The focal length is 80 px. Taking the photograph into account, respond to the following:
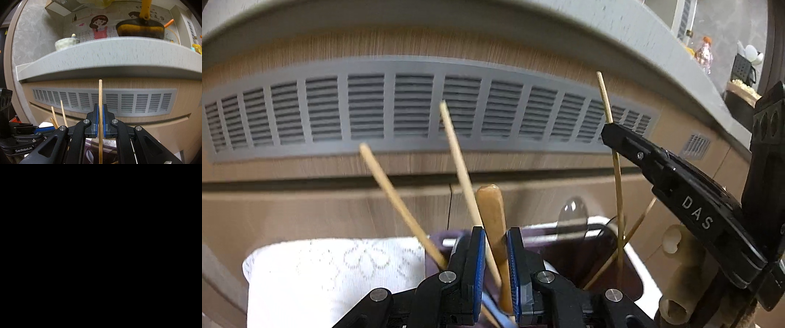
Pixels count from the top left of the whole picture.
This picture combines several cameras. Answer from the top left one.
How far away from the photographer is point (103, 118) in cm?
9.3

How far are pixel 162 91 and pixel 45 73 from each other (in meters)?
0.328

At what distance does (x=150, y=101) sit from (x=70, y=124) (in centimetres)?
29.4

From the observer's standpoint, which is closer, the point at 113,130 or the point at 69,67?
the point at 113,130

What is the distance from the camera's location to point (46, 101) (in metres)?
0.271

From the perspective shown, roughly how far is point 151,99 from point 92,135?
0.535ft

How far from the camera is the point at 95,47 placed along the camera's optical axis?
135 mm

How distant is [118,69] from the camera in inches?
6.02

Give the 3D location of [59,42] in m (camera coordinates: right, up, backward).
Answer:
(-0.164, 0.173, -0.242)

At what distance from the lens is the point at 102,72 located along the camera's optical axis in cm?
16.9

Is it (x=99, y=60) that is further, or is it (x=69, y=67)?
(x=69, y=67)

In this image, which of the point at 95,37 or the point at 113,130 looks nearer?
the point at 113,130

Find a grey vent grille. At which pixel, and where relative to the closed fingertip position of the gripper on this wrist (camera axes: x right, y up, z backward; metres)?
[126, 101], offset (0.061, -0.001, -0.049)

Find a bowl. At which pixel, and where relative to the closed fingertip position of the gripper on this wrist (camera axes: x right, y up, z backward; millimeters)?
(65, 43), offset (-136, 199, -119)

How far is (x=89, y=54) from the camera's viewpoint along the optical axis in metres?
0.142

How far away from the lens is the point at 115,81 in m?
0.172

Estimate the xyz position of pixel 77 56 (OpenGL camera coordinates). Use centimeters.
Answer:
(-4.8, 6.2, -14.9)

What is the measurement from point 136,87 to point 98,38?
68.5cm

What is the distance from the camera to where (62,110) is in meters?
0.183

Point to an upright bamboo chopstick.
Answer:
(100, 113)

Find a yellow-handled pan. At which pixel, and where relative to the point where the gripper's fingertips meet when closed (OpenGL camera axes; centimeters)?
[140,30], offset (17.3, 27.8, -11.4)
